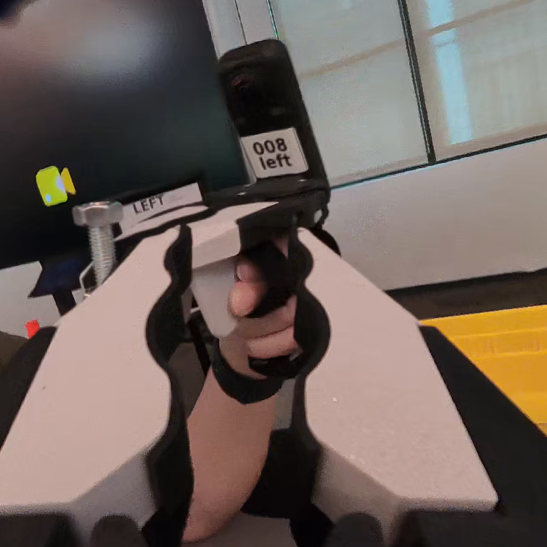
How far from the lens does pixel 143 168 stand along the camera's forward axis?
163.1 cm

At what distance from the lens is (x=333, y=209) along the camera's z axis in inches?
115.59

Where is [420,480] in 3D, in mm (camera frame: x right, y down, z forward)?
(20, 28, 68)

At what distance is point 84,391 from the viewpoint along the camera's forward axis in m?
0.078

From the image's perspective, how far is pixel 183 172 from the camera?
159.4 cm

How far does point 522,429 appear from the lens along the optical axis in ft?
0.250

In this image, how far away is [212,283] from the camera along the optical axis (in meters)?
0.222

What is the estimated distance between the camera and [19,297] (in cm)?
338.0

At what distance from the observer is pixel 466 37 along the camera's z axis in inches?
102.98

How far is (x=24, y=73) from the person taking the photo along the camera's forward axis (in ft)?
5.382

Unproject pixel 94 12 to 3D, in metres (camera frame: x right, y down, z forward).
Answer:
(-0.600, -0.861, 1.497)

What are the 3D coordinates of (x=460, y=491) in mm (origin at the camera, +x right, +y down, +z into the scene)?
(25, 29, 67)
